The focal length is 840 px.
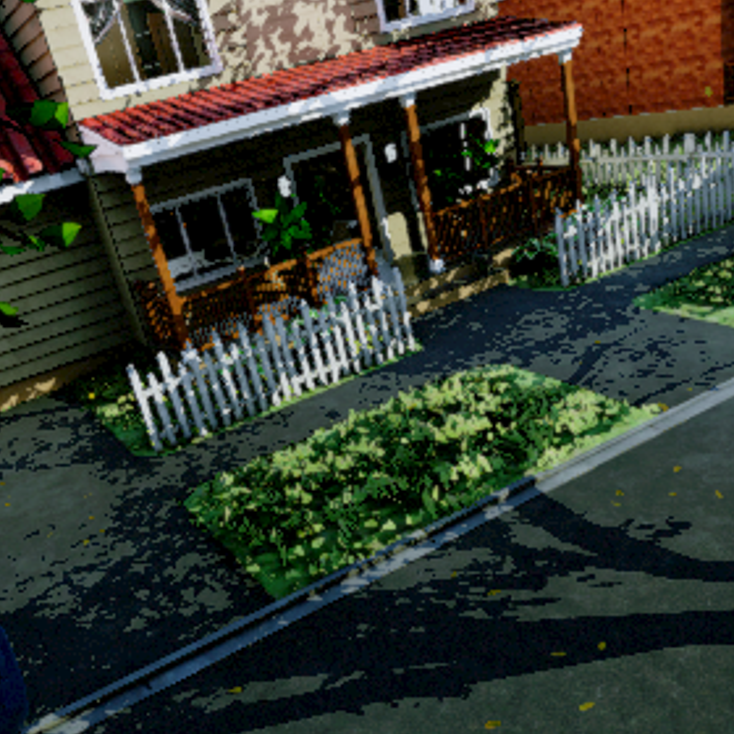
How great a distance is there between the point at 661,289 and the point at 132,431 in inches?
307

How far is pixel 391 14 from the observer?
724 inches

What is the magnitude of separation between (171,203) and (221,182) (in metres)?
0.92

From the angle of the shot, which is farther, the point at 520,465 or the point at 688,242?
the point at 688,242

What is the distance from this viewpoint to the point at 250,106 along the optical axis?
40.8 ft

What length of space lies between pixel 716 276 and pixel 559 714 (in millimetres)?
9049

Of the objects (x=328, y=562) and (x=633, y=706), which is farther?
(x=328, y=562)

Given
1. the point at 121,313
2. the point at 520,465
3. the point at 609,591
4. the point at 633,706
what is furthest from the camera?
the point at 121,313

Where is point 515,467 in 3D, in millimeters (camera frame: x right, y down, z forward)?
(1491, 1073, 8506)

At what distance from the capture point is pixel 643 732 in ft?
16.0

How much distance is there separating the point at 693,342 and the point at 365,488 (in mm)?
4763

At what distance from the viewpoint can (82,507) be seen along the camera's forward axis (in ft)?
31.3

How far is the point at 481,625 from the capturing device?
619 centimetres

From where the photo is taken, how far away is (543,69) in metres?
27.3

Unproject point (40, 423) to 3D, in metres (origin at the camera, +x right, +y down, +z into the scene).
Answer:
(-4.97, 0.92, 12.56)

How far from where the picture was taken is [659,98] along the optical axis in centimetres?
2397

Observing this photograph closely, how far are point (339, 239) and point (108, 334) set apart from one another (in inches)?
256

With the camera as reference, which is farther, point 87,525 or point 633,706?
point 87,525

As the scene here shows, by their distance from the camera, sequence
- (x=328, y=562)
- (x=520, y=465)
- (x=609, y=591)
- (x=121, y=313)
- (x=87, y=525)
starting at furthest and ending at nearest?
(x=121, y=313) → (x=87, y=525) → (x=520, y=465) → (x=328, y=562) → (x=609, y=591)

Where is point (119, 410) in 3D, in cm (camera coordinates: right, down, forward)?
(-369, 71, 1235)

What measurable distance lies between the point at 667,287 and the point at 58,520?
8991mm

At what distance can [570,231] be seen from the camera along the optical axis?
13.5 meters

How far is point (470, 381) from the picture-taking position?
35.3 ft
